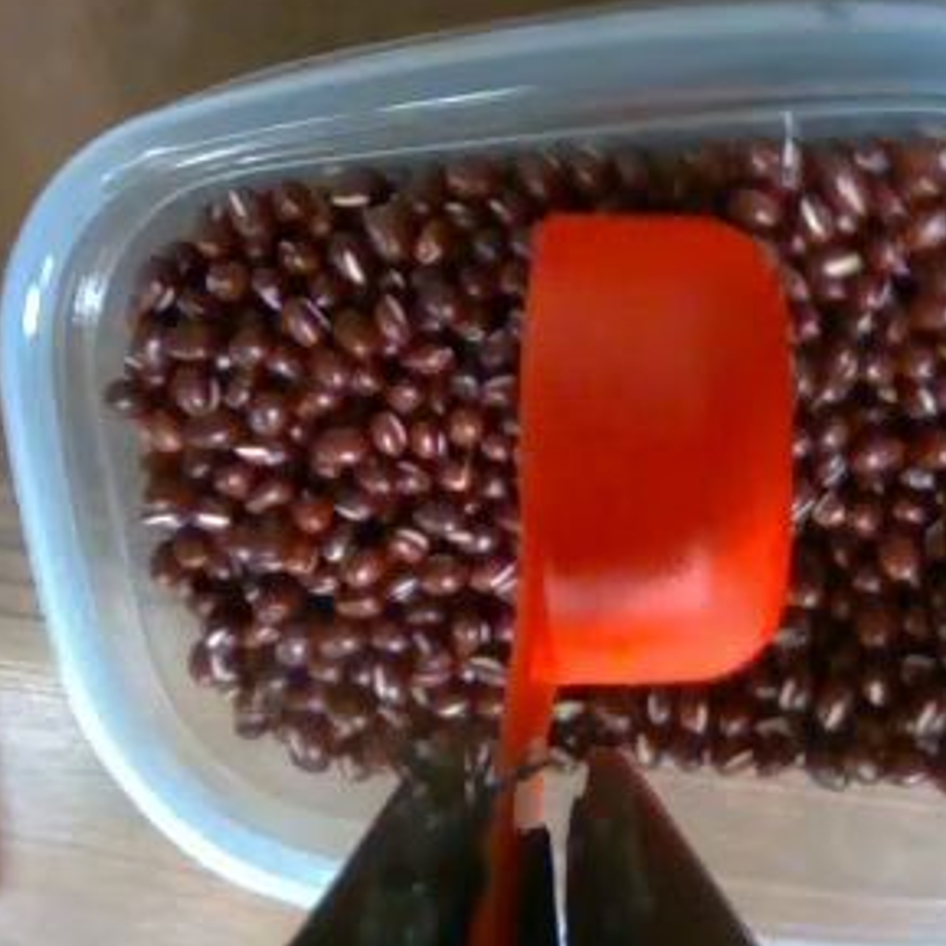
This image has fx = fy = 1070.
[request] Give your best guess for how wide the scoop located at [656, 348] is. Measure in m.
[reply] About 0.030 metres.
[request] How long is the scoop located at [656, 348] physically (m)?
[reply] About 0.056 metres.
